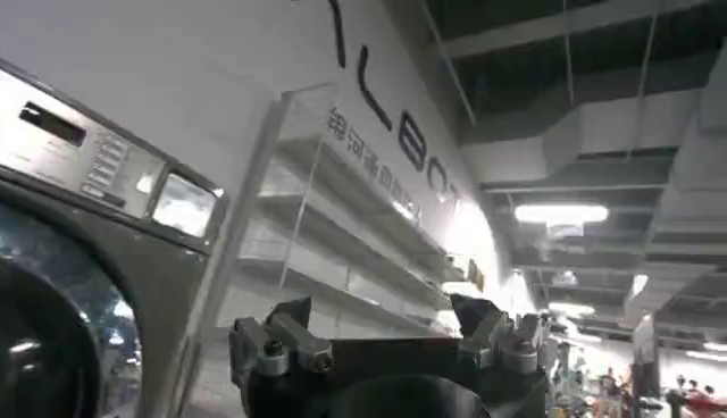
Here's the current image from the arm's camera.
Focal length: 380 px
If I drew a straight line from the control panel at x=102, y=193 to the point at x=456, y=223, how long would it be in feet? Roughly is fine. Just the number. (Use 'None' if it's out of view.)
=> 15
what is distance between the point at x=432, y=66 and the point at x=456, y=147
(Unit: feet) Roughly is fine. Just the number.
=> 4
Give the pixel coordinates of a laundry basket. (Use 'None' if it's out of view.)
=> None
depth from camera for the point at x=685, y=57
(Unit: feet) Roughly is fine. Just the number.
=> 13
